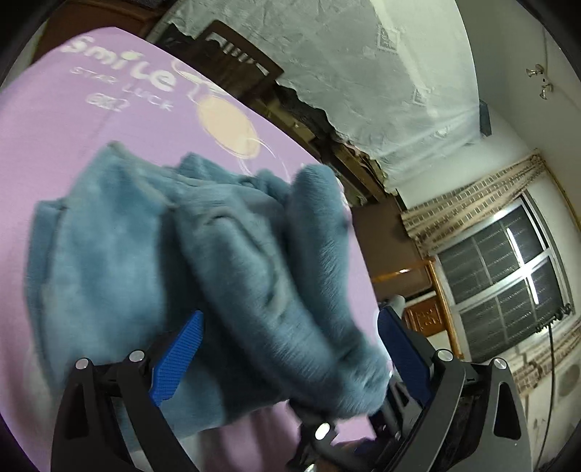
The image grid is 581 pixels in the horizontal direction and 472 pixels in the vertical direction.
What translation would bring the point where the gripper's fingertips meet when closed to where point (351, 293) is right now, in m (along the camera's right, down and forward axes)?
(0.131, 0.068, 0.343)

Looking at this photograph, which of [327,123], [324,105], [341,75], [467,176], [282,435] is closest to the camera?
[282,435]

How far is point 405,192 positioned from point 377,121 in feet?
2.37

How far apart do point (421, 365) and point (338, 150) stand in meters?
1.31

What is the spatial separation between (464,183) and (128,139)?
1.91 m

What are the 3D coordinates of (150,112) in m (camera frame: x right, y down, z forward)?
(-0.189, -0.179, 0.215)

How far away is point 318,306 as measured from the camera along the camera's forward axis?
113mm

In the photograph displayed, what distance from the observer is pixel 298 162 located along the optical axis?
544 mm

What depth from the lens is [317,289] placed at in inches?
4.46

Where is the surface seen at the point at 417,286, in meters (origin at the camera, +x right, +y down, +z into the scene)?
(0.836, 0.266, 1.309)

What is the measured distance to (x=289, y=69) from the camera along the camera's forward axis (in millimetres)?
757

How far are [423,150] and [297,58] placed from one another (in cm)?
106.2

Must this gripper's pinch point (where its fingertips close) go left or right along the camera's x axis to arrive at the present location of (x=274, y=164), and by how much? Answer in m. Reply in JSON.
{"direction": "left", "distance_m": 0.035}

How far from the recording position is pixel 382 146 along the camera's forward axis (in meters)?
1.23

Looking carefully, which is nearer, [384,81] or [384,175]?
[384,81]

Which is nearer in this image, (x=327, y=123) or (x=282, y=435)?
(x=282, y=435)

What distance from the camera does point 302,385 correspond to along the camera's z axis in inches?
3.89

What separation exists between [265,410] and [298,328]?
0.16 m

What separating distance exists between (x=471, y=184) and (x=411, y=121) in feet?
2.24

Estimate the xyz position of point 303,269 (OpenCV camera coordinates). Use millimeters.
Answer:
(6, 12, 116)

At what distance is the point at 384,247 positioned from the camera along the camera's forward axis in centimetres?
159.9

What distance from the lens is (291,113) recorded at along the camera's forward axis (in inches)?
40.68

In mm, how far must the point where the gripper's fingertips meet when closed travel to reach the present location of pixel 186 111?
328

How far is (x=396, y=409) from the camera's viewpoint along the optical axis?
128 mm

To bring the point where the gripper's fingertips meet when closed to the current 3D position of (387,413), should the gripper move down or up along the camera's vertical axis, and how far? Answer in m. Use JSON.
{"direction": "down", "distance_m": 0.091}

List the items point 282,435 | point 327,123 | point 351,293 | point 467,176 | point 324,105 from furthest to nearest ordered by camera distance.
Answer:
point 467,176, point 327,123, point 324,105, point 351,293, point 282,435

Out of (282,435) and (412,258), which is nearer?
(282,435)
